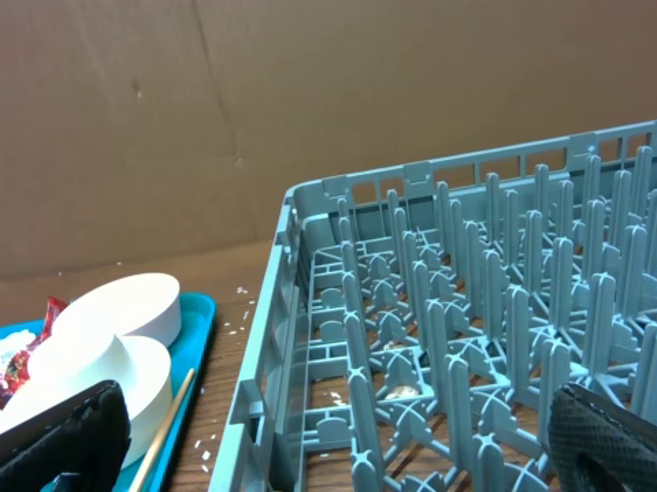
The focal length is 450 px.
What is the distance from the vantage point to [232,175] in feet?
1.984

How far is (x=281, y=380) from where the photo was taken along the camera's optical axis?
28.4 centimetres

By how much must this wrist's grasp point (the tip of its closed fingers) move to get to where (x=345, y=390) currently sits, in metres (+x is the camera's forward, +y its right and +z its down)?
(0.253, 0.012, 0.079)

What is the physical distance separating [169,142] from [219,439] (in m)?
0.402

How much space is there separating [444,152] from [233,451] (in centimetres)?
48.0

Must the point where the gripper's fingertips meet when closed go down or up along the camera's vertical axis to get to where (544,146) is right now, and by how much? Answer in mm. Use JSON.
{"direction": "up", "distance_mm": 144}

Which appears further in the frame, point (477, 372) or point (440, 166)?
point (440, 166)

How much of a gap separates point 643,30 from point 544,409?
0.494m

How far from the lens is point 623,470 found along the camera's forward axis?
0.071 metres

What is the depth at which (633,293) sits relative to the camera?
34.0 centimetres

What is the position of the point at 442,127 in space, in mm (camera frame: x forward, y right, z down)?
(567, 147, -152)

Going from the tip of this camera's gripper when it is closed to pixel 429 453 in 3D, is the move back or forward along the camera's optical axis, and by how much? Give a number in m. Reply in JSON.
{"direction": "forward", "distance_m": 0.191}

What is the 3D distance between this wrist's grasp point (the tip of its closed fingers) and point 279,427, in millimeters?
185

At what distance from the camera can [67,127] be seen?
58.3 cm

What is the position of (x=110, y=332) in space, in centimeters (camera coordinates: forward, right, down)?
(32.1, -15.7, 6.3)

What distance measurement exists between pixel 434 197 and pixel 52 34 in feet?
1.625

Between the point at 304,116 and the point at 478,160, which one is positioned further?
the point at 304,116

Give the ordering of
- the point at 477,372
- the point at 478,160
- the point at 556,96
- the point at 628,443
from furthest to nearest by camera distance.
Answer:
the point at 556,96, the point at 478,160, the point at 477,372, the point at 628,443

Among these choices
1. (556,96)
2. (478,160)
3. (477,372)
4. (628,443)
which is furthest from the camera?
(556,96)

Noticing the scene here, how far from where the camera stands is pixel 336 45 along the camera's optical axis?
528 mm

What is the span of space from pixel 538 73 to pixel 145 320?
0.522m

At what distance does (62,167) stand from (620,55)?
28.75 inches

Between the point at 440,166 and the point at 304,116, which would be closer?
the point at 440,166

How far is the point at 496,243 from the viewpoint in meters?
0.481

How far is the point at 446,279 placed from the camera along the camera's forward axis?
41.6cm

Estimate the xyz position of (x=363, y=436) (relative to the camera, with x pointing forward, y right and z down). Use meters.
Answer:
(0.250, 0.020, 0.108)

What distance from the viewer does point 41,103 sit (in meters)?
0.571
